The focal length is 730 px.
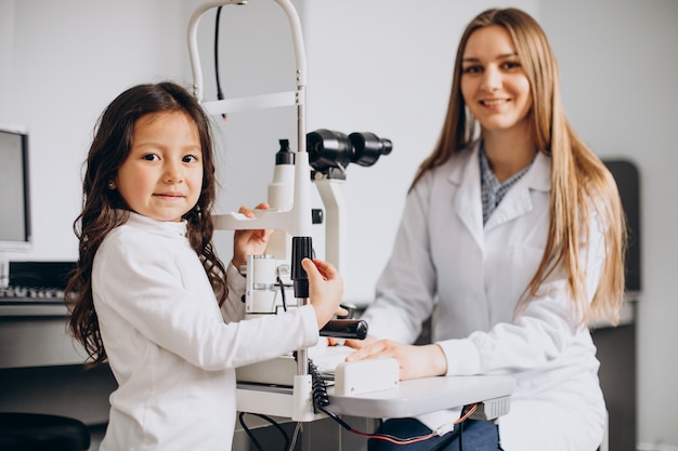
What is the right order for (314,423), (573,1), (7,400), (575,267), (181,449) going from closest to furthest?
1. (181,449)
2. (314,423)
3. (575,267)
4. (7,400)
5. (573,1)

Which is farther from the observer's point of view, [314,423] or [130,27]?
[130,27]

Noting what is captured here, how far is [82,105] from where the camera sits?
2609 millimetres

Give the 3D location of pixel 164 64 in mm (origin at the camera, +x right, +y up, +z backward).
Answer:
(-679, 626, -2852)

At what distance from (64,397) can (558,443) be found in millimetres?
1447

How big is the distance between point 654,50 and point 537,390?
1.95 metres

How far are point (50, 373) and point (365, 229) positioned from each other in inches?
48.2

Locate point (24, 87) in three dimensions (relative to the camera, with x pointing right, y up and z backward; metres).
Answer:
(-1.05, 0.46, -2.46)

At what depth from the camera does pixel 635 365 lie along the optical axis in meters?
2.86

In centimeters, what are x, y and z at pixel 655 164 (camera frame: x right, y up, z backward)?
(124, 24, -288)

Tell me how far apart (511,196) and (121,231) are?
36.6 inches

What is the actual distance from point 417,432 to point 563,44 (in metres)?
2.34

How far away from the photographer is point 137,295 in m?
0.98

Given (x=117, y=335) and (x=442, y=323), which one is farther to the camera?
(x=442, y=323)

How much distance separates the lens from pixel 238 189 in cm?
262

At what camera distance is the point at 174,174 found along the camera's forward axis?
1055 millimetres

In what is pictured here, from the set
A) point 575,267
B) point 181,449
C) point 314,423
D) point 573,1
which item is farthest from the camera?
point 573,1

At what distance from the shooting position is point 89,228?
1071mm

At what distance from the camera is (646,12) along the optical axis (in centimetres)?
294

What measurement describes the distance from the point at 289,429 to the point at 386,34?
1.93 metres

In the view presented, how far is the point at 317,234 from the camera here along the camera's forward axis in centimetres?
251

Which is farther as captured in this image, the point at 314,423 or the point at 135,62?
the point at 135,62

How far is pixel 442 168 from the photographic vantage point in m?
1.80
